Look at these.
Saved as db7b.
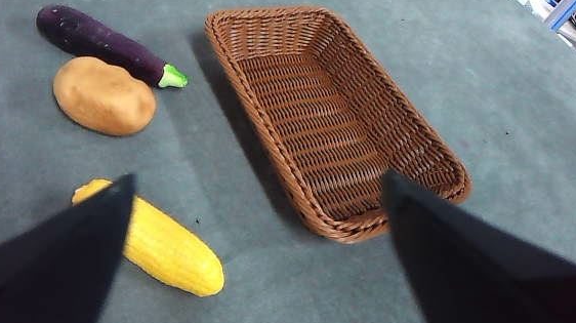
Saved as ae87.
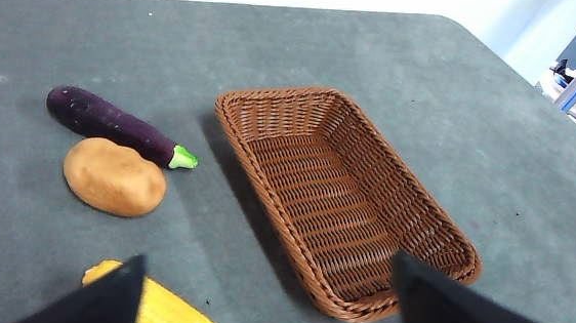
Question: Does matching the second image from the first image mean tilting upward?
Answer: yes

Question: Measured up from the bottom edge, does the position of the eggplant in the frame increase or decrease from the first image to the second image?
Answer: decrease

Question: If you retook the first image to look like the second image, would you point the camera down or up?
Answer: up

